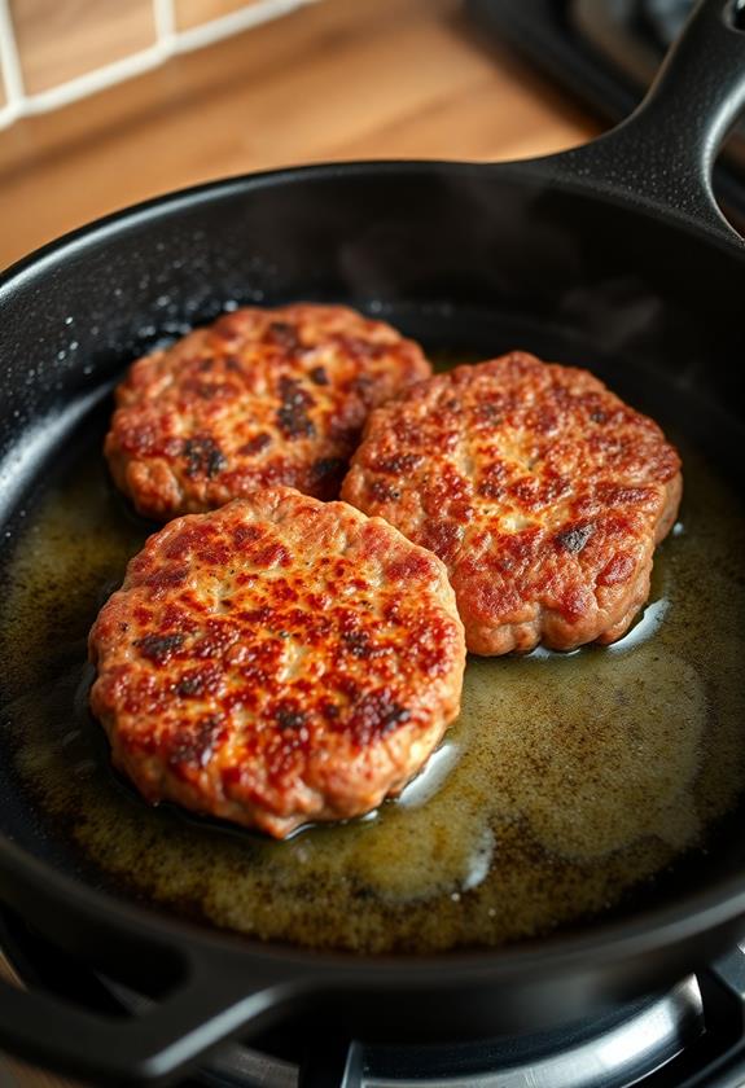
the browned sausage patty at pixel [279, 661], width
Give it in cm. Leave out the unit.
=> 9.0
